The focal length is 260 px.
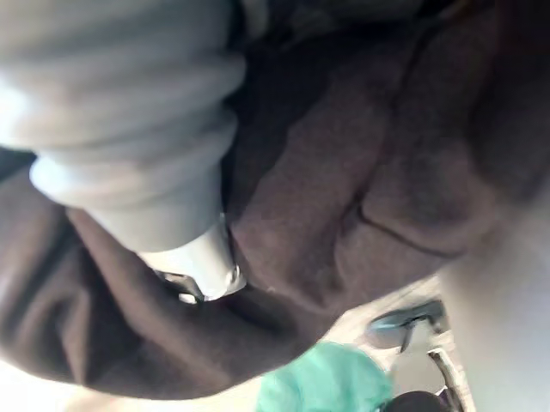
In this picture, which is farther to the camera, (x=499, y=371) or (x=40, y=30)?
(x=499, y=371)

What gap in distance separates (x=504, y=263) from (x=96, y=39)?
0.20m

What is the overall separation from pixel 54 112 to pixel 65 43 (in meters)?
0.02

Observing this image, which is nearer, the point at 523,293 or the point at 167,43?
the point at 167,43

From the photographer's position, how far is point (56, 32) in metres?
0.07

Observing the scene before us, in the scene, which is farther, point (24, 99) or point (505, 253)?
point (505, 253)

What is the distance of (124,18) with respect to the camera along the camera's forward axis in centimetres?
7.5

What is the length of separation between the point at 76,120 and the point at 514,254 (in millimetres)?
204

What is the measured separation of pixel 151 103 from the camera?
0.303 feet

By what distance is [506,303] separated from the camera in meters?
0.14

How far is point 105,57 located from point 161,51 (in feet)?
0.06

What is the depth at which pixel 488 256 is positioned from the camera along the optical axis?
0.489ft

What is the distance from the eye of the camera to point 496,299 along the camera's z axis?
0.481 ft

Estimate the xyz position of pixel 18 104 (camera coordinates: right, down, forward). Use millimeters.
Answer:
(-83, -37, 84)

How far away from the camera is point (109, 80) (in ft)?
0.28

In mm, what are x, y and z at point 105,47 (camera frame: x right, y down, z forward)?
(-49, -51, 78)

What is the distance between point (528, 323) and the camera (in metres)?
0.13
